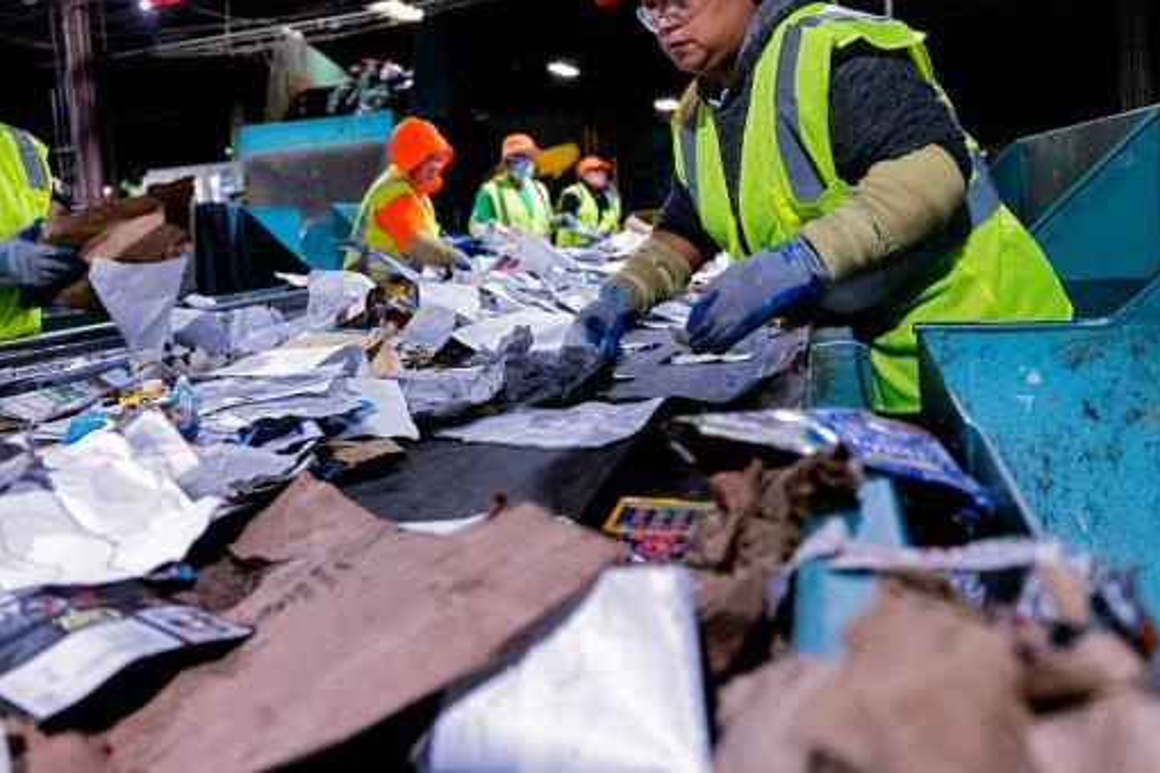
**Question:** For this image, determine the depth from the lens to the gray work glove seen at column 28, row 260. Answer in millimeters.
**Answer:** About 2073 mm

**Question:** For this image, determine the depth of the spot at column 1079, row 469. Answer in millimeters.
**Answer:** About 1474 mm

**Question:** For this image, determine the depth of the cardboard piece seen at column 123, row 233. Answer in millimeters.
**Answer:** About 1781 mm

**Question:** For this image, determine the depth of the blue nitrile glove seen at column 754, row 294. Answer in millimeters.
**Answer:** About 1561 mm

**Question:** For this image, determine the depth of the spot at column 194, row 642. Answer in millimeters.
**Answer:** About 962 mm

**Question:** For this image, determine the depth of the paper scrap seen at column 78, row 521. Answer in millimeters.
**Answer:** About 1119 mm

